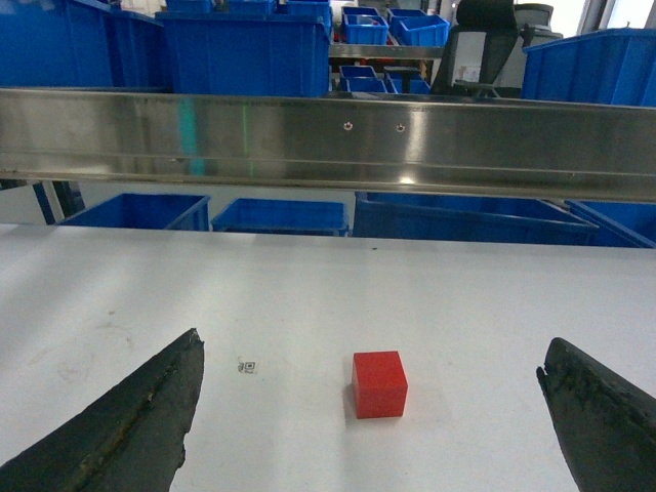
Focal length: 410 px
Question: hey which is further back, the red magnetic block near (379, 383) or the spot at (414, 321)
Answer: The spot at (414, 321).

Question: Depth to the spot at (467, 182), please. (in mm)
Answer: ~483 mm.

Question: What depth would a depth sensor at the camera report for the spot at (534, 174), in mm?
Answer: ~477 mm.

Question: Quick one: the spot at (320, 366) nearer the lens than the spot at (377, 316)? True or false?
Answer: True.

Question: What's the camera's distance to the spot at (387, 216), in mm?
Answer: ~802 mm.

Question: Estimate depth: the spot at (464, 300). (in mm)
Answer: ~443 mm.

